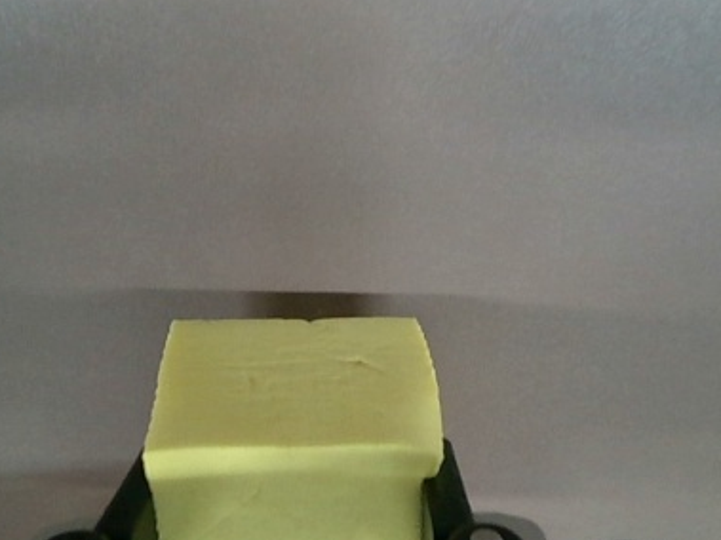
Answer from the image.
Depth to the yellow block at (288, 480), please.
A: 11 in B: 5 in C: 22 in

B

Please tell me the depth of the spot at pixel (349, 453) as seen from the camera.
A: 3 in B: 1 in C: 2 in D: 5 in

D

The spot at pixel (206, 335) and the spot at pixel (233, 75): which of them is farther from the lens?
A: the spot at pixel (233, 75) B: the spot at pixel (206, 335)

A

